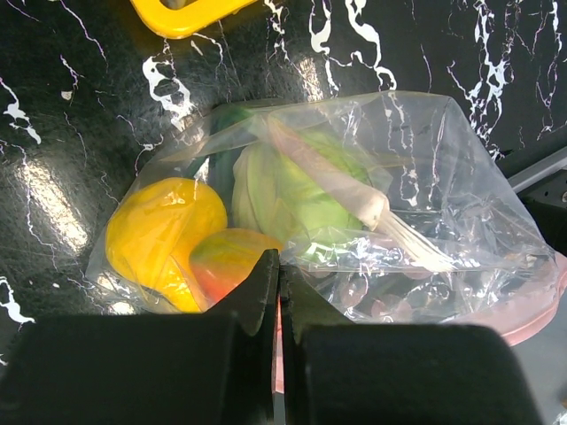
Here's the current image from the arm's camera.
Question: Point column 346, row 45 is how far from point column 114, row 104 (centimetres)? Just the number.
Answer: 19

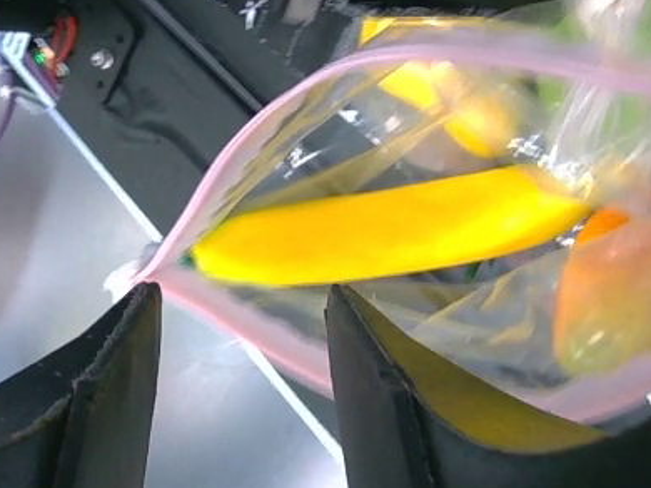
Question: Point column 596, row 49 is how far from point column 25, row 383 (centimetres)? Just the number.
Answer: 18

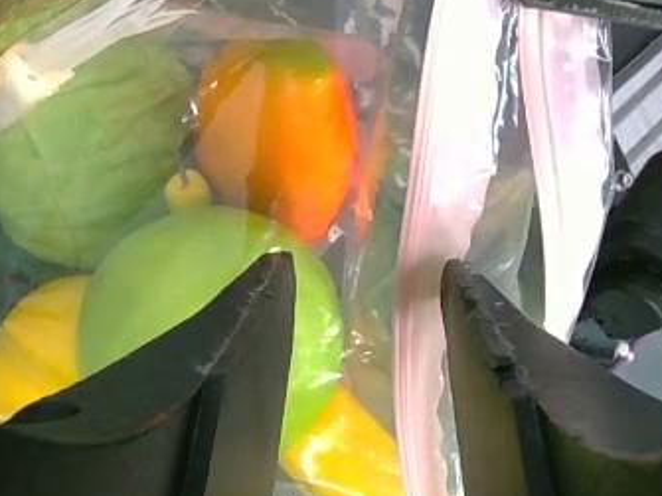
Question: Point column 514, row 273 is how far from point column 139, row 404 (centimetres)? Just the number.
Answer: 8

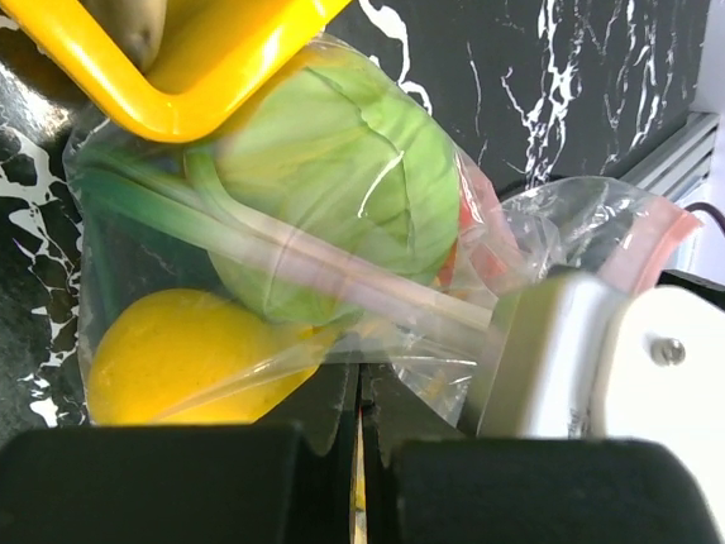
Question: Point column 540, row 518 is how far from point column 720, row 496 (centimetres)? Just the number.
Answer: 8

